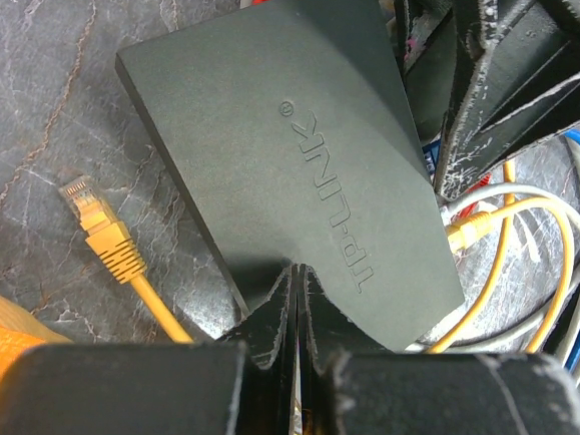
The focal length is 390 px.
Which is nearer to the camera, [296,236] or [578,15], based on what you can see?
[578,15]

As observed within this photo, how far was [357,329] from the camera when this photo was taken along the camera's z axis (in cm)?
9.0

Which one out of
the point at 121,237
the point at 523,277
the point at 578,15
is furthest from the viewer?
the point at 523,277

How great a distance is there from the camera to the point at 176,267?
176 mm

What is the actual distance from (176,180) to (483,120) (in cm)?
11.8

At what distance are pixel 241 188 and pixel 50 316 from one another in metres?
0.096

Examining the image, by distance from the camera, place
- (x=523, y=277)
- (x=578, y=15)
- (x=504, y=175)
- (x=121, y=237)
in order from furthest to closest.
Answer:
(x=523, y=277)
(x=504, y=175)
(x=121, y=237)
(x=578, y=15)

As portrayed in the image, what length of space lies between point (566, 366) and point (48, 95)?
0.370 meters

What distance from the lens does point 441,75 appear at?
176 millimetres

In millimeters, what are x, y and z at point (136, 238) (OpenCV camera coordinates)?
(-65, 9, 168)

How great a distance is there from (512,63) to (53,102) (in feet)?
0.553

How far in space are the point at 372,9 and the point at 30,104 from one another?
135 millimetres

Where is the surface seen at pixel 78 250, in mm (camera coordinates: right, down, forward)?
(-86, 13, 160)

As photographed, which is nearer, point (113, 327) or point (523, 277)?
point (113, 327)

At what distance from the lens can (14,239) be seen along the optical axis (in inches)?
5.98

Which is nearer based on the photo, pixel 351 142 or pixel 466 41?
pixel 466 41

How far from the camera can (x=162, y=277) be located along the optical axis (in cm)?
17.4

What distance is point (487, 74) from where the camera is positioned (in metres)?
0.136

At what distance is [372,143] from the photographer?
16.0cm

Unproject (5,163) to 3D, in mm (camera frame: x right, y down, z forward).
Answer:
(-106, -20, 148)

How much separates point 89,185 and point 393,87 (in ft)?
0.420

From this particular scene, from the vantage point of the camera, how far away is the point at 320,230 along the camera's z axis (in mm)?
156

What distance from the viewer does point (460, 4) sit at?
118 mm
